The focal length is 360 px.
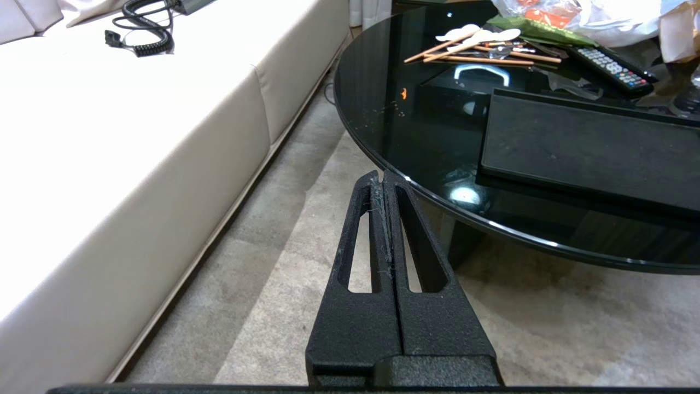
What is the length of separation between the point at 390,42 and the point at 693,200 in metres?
0.69

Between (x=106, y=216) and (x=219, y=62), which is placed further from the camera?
(x=219, y=62)

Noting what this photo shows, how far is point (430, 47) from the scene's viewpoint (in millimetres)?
881

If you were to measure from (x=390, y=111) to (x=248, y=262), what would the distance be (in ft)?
1.92

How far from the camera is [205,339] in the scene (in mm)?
852

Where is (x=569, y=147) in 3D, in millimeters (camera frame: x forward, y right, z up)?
(589, 368, 100)

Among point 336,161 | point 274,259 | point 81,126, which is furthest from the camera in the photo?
point 336,161

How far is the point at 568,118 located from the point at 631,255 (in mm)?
301

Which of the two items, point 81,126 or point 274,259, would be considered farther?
point 274,259

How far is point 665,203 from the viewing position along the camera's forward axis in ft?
1.60

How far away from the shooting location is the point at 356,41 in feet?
3.00

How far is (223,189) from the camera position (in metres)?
0.89

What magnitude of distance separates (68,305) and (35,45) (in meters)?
0.90

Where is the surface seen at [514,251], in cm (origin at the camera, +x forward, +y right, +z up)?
(100.8, 47.2, -12.5)

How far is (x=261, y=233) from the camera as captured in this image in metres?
1.07

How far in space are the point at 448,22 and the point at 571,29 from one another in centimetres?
31.3

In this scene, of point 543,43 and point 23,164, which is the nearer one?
point 23,164

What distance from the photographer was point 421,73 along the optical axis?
0.79m

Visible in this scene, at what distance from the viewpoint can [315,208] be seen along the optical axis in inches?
44.87

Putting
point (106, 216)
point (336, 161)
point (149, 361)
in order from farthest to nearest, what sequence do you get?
1. point (336, 161)
2. point (149, 361)
3. point (106, 216)

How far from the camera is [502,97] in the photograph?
2.291 ft

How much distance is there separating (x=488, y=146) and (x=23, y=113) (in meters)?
0.95

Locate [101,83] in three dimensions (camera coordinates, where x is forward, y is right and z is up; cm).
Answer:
(84.3, -58.5, 29.3)
